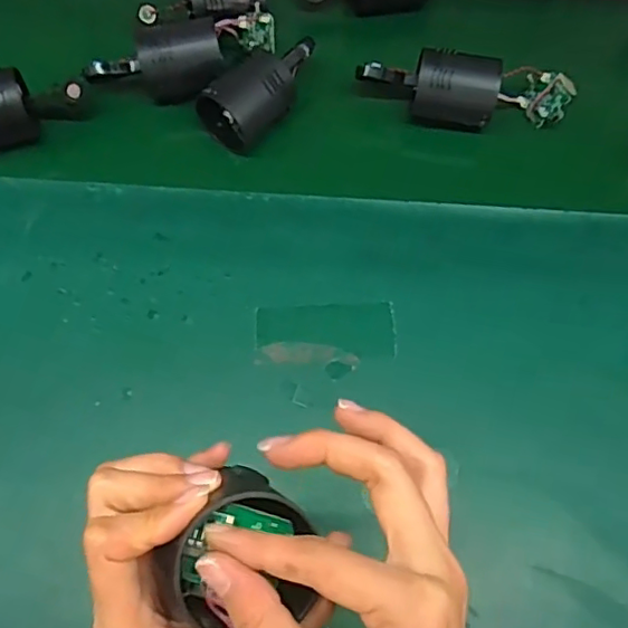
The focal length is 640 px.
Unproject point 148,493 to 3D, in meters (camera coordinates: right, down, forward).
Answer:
(-0.063, 0.068, 0.242)

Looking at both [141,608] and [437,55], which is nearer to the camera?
[141,608]

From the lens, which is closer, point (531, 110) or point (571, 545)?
point (571, 545)

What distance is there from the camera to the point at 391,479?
0.740 ft

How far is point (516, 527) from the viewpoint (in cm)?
41.4

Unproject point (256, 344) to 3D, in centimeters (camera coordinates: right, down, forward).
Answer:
(-4.1, 2.2, 45.7)

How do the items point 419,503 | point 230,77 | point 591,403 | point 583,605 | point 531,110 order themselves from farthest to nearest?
1. point 531,110
2. point 230,77
3. point 591,403
4. point 583,605
5. point 419,503

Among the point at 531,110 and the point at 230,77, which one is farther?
the point at 531,110

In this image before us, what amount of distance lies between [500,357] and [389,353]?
0.08 metres

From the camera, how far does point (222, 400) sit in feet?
1.45

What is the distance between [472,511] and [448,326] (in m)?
0.13

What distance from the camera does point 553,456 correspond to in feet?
1.45

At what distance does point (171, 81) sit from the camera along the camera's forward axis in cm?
54.2

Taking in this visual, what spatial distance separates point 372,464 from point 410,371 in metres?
0.23

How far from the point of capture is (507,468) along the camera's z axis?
0.43 metres

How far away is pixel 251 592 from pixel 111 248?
340 millimetres

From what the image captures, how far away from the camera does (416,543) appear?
0.22 meters

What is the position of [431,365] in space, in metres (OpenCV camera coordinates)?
(0.084, 0.037, 0.454)

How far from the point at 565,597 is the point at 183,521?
285 millimetres

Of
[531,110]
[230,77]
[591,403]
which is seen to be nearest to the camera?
[591,403]

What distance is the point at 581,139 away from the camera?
3.349ft

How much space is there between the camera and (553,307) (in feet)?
1.58

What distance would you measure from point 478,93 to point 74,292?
355 millimetres
